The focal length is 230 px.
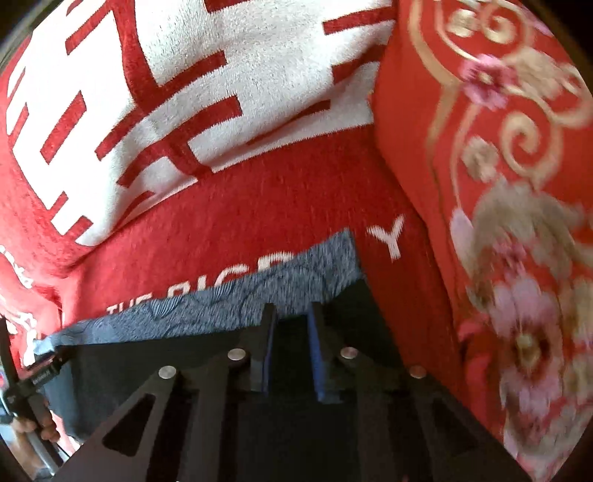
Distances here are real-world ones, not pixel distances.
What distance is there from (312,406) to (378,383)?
0.058 m

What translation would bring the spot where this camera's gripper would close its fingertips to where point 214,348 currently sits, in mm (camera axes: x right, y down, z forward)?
(-51, 26, 5)

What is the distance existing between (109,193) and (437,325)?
0.266 m

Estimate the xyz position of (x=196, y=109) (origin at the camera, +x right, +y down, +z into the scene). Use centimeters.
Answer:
(-6.3, -9.4, 12.0)

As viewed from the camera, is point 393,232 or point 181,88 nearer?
point 181,88

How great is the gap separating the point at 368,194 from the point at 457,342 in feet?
0.409

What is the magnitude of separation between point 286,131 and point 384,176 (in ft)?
0.302

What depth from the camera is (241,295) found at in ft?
0.473

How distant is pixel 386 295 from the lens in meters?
0.138

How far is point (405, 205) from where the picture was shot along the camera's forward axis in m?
0.155

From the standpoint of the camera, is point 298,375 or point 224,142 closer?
point 298,375

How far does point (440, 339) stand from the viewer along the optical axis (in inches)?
4.52

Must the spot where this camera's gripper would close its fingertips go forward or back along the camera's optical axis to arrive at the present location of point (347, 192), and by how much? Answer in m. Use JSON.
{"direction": "forward", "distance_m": 0.041}

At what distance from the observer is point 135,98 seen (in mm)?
91

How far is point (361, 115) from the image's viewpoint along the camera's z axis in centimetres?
17.8

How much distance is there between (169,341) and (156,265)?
88mm

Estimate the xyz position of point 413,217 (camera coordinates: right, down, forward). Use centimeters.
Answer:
(9.0, -2.6, 14.9)

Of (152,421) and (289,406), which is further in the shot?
(289,406)

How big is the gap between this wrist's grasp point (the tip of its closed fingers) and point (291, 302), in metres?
0.008

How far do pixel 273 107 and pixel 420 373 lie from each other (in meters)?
0.175

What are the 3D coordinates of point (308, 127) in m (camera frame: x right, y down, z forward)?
(0.015, -0.112, 0.182)

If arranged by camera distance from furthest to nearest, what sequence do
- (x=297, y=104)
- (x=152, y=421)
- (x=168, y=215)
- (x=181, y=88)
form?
1. (x=168, y=215)
2. (x=297, y=104)
3. (x=181, y=88)
4. (x=152, y=421)

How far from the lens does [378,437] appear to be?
0.041 m

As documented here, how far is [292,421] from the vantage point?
99 millimetres

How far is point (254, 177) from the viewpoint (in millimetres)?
196

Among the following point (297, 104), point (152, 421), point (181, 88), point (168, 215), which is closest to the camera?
point (152, 421)

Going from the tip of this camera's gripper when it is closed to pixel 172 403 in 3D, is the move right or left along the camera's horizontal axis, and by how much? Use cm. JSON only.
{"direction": "left", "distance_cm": 3.9}
